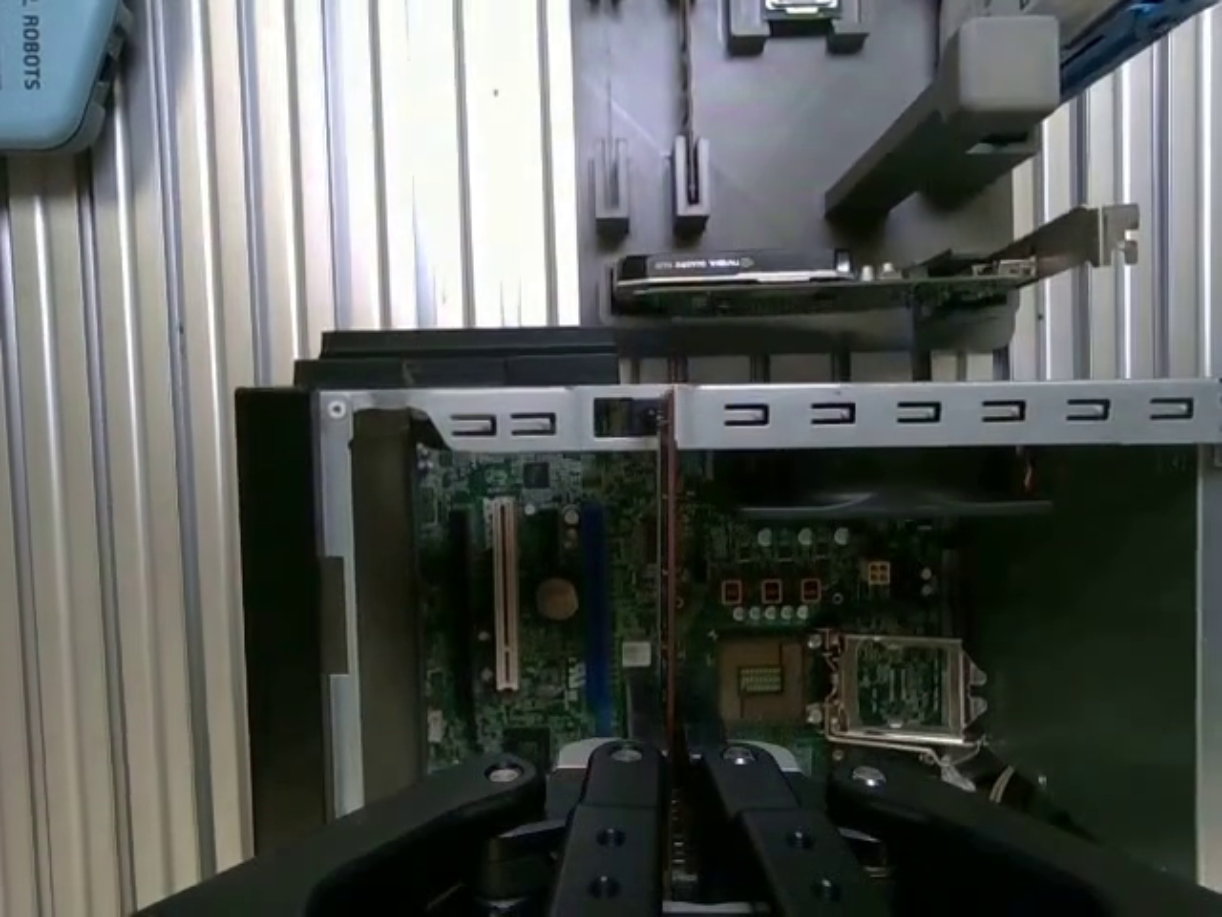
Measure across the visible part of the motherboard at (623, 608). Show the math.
Physical size ≈ 24.9 cm
Opposite edges: (422, 608), (955, 608)
Apparent size = 955 - 422 = 533 px
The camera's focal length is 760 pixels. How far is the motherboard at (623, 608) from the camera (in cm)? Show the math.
Depth = focal length × physical size / apparent size = 760 × 24.9 / 533 = 35.5 cm
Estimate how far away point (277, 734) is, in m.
0.19
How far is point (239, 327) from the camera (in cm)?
35.6
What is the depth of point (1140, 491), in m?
0.23
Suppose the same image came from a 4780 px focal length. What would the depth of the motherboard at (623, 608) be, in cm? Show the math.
Depth = focal length × physical size / apparent size = 4780 × 24.9 / 533 = 223.3 cm
